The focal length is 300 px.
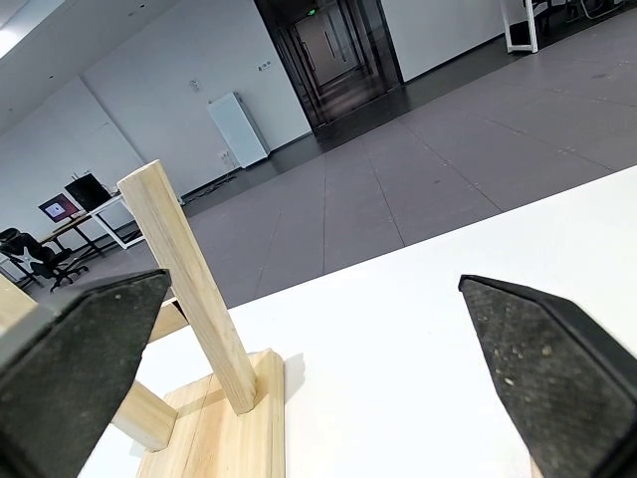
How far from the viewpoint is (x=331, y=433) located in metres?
0.246

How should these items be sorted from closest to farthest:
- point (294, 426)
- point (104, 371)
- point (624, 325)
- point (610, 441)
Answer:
point (610, 441)
point (104, 371)
point (624, 325)
point (294, 426)

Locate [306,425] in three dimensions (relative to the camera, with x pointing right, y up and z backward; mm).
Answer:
(-9, -145, -262)

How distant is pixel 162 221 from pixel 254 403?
178mm

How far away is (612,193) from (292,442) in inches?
15.52

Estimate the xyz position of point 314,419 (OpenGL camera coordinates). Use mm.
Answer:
(-3, -140, -263)

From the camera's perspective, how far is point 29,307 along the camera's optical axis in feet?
0.693

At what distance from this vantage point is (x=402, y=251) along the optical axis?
0.390 metres

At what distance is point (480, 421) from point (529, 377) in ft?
0.567

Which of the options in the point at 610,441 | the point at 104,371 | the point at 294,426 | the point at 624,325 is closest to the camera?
the point at 610,441

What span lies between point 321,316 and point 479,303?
28.5cm

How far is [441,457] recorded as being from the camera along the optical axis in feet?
0.650

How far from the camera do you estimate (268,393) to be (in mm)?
279

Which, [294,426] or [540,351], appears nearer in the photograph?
[540,351]

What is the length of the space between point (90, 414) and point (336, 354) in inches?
10.32

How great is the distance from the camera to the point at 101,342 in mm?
66

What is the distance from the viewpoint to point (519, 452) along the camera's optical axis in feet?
0.598

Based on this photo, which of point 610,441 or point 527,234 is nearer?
point 610,441

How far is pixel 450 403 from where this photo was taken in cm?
22.3

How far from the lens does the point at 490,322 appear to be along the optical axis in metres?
0.082

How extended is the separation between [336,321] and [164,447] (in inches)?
8.07

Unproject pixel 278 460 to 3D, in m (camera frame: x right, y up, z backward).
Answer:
(-0.031, -0.160, -0.239)

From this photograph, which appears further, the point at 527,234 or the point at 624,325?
the point at 527,234
